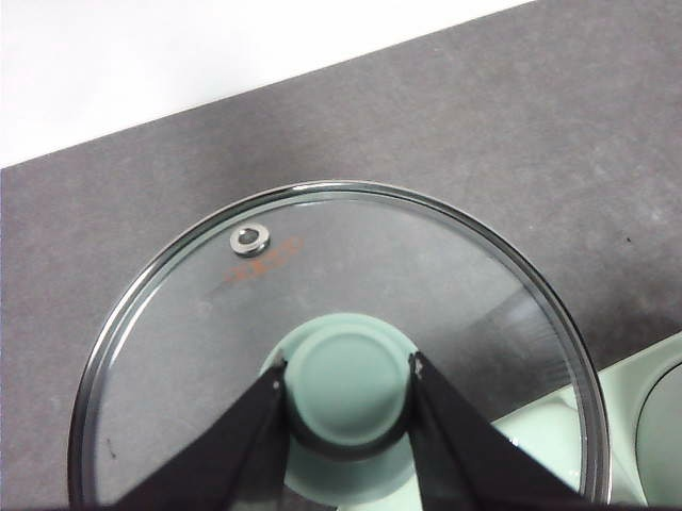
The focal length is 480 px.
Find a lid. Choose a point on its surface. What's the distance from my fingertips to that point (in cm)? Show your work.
Where the fingertips would meet: at (352, 372), depth ~ 12.3 cm
Lid: at (280, 295), depth ~ 17.6 cm
Ahead = object depth - fingertip depth = 17.6 - 12.3 = 5.3 cm
Right of the fingertips ~ -2.6 cm
Down from the fingertips ~ -1.5 cm
Distance = sqrt(ahead**2 + right**2 + down**2) = sqrt(5.3**2 + (-2.6)**2 + (-1.5)**2) = 6.1 cm
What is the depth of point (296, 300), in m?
0.178
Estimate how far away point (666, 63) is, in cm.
51.3
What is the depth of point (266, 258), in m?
0.173
